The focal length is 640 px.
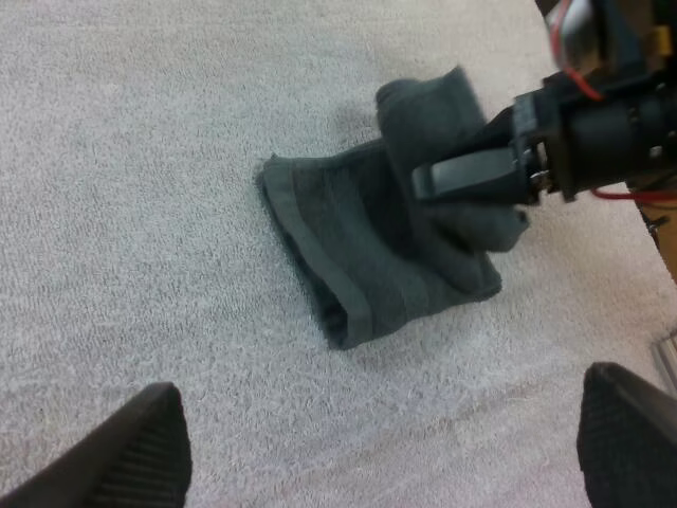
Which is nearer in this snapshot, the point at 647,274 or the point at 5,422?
the point at 5,422

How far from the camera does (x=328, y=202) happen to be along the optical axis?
416mm

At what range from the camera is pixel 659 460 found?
0.078 m

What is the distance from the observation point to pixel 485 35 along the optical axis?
22.76 inches

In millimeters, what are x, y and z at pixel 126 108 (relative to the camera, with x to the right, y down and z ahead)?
(-130, -91, 375)

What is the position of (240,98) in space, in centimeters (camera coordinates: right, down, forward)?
(-7.2, -10.8, 41.8)

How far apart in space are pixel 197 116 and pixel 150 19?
7.2 centimetres

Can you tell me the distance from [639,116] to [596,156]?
0.024 metres

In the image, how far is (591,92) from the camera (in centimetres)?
30.0

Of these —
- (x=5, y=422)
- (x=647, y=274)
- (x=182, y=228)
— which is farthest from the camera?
(x=647, y=274)

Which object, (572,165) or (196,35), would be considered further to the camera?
(196,35)

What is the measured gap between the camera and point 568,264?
0.509 meters

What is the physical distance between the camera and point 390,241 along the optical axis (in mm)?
428

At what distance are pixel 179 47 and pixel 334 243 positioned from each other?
0.159 metres

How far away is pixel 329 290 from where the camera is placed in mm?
391

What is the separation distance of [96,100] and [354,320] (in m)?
0.194

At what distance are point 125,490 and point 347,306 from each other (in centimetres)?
30.9

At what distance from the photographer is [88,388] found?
12.01 inches

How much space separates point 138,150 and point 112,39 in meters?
0.076

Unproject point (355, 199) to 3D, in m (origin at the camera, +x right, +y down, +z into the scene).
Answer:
(0.002, -0.044, 0.430)

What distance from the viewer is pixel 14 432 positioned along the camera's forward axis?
284mm

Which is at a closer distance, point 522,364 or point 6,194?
point 6,194

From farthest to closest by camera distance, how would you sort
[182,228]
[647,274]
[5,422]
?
[647,274] > [182,228] > [5,422]
